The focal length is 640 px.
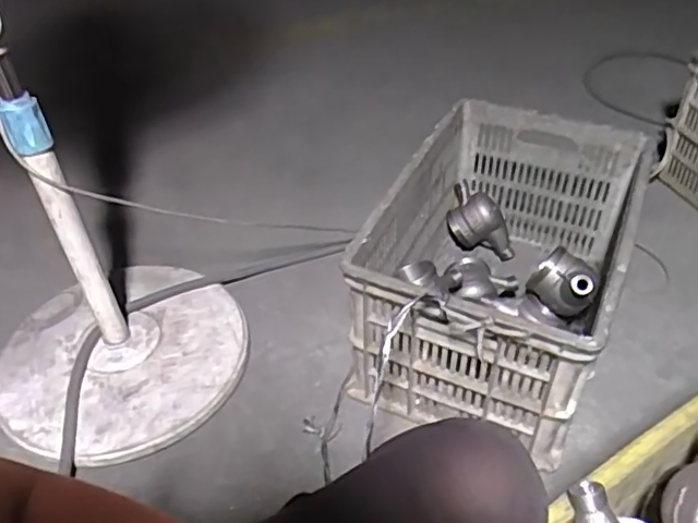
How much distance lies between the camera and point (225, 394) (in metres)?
0.956

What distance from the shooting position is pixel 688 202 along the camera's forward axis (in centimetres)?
122.5

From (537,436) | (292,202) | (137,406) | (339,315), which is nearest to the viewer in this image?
(537,436)

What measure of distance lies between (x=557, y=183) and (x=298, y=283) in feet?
1.524

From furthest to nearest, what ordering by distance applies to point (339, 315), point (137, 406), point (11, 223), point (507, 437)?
point (11, 223) > point (339, 315) > point (137, 406) > point (507, 437)

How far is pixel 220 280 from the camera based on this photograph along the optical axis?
1143 millimetres

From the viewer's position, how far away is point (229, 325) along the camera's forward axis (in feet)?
3.405

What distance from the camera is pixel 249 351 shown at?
102.1 cm

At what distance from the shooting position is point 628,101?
158.5 centimetres

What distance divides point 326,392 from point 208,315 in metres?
0.240

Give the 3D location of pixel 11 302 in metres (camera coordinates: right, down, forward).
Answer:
(-0.626, 0.076, 1.188)

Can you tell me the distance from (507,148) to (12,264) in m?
0.919

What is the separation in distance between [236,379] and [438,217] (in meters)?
0.439

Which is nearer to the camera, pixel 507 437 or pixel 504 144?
pixel 507 437

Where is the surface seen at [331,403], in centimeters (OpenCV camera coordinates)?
(-2.7, 21.0, 94.6)

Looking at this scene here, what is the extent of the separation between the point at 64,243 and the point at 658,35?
1.401 m

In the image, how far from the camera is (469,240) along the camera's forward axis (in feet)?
3.703

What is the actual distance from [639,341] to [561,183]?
0.922 ft

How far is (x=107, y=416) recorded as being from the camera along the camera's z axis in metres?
0.911

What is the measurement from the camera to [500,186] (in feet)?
3.651

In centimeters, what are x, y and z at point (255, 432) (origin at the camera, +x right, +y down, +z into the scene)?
(-13.4, 24.6, 92.3)

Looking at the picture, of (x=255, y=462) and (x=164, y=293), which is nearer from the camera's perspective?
(x=255, y=462)

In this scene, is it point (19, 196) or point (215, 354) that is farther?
point (19, 196)
